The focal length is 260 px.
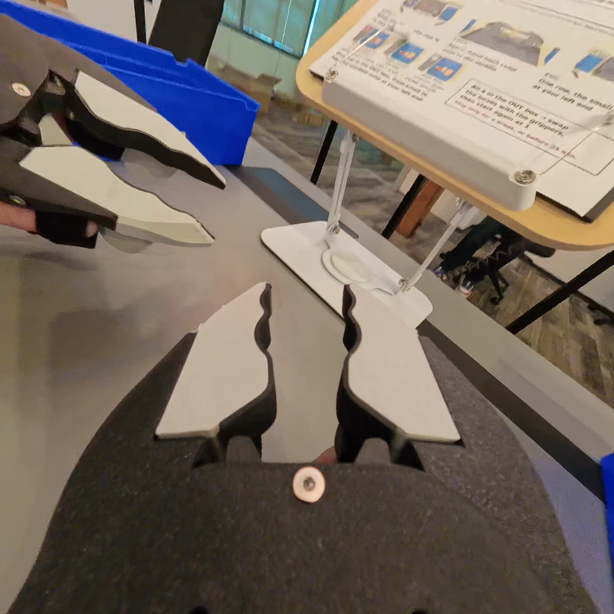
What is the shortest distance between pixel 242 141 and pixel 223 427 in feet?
1.699

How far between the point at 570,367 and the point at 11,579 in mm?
2839

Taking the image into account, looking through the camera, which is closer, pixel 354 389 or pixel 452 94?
pixel 354 389

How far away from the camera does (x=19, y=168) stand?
11.9 cm

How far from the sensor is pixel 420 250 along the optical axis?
252.3 centimetres

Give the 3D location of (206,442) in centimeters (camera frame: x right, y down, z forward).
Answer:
(-2.4, 3.2, 6.1)

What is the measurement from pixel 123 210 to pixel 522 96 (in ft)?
1.012

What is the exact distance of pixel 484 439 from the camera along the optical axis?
61mm

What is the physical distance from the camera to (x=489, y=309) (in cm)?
215.0

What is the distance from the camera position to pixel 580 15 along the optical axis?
215 mm

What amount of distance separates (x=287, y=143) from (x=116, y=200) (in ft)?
13.088

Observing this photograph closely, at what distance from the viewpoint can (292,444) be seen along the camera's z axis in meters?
0.176

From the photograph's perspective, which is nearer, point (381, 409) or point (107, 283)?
point (381, 409)

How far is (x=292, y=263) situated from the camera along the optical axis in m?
0.319

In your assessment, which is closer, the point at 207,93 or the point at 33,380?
the point at 33,380

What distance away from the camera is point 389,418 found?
6.5cm

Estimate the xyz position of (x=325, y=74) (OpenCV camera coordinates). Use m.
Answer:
(0.017, -0.217, 0.241)

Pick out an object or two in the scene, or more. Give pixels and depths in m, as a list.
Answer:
- blue bins (186, 99): 0.347 m
- instruction board (465, 83): 0.224 m
